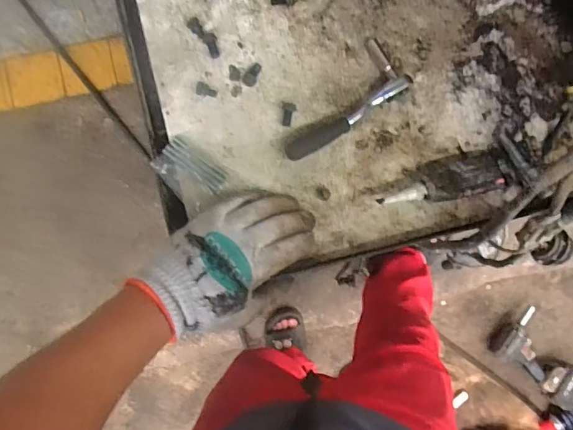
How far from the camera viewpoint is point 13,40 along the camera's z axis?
1.270 m

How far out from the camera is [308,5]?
48.6cm

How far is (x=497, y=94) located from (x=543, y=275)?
1089 millimetres

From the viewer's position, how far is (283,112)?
468mm

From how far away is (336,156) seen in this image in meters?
0.474

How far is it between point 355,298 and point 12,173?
3.371 feet

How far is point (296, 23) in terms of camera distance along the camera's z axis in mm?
483

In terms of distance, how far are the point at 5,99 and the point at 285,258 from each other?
1.230 m

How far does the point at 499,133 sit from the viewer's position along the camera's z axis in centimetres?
48.2

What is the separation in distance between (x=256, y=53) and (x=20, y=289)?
3.722 feet

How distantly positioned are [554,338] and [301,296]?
77.0 centimetres

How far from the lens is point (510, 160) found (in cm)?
47.6

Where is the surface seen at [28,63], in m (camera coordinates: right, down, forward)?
(-0.736, -0.433, 1.288)

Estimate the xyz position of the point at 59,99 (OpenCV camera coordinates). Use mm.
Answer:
(-635, -323, 1268)

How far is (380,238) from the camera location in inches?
18.56

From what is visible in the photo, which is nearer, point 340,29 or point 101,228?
point 340,29

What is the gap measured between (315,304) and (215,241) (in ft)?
3.134

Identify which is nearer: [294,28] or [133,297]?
[133,297]

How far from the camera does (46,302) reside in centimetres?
129.8

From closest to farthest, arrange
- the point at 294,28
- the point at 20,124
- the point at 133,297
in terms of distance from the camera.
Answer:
the point at 133,297 < the point at 294,28 < the point at 20,124

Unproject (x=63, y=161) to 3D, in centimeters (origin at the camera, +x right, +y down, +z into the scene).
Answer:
(-63.4, -15.1, 128.6)

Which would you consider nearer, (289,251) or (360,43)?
(289,251)

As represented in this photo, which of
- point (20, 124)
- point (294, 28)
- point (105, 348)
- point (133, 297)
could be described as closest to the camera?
point (105, 348)
